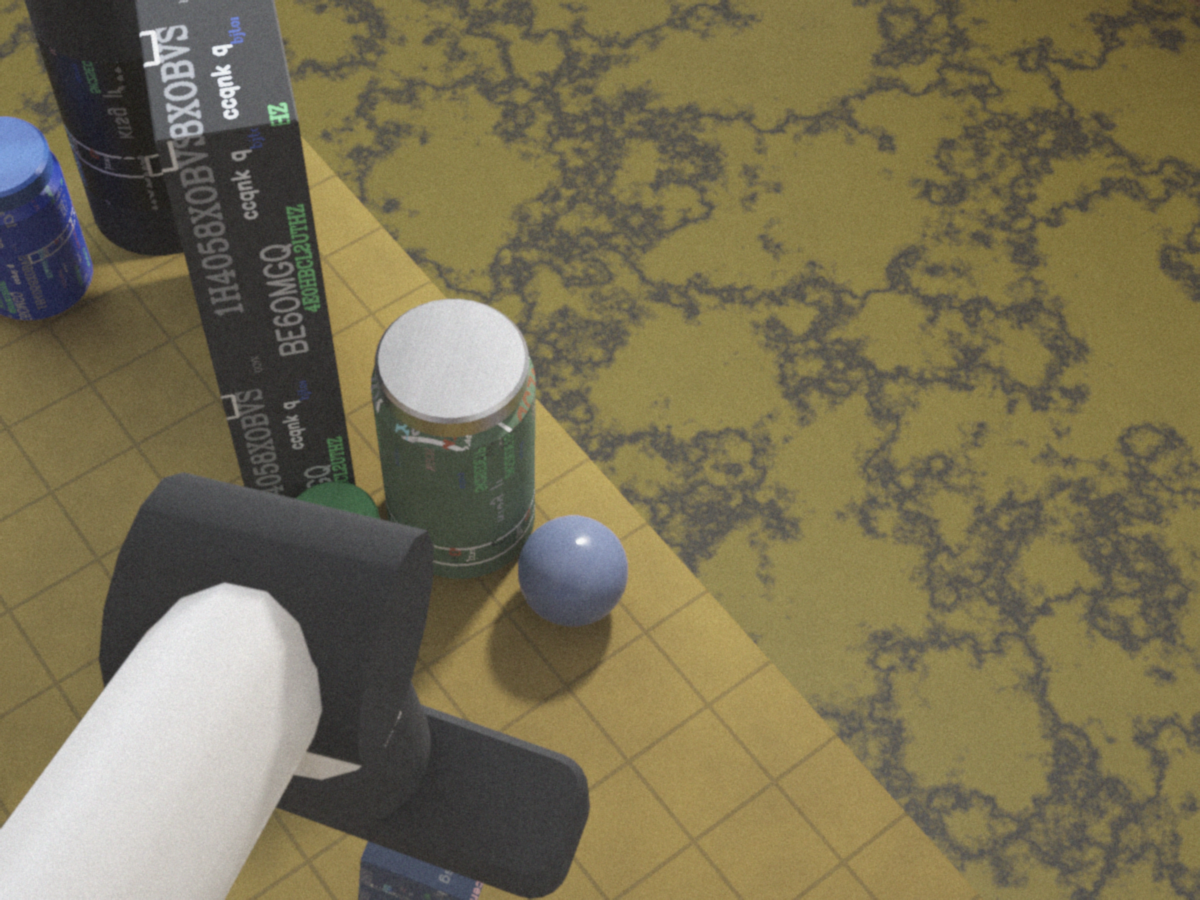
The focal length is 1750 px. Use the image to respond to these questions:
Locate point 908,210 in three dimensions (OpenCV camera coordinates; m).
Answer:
(0.353, -0.274, 2.004)

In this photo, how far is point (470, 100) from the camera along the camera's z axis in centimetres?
207.6

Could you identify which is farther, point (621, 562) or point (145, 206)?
point (145, 206)

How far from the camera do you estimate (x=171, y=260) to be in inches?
40.43

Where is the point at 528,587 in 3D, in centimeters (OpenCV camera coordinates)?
(-3.6, 6.9, 87.4)

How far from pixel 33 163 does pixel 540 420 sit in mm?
302

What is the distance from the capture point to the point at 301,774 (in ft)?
1.503

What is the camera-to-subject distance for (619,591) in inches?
34.55

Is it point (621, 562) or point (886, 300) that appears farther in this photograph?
point (886, 300)

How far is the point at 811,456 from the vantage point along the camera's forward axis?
1816 millimetres

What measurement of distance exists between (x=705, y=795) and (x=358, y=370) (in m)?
0.314

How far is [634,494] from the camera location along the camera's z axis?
1783 millimetres

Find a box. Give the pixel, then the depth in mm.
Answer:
(248,233), 723 mm

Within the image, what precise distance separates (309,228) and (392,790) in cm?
31.2

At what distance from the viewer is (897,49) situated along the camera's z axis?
7.042 ft

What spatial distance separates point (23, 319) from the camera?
39.05 inches

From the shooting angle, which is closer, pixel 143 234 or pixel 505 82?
pixel 143 234

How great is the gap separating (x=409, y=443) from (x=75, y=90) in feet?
0.939
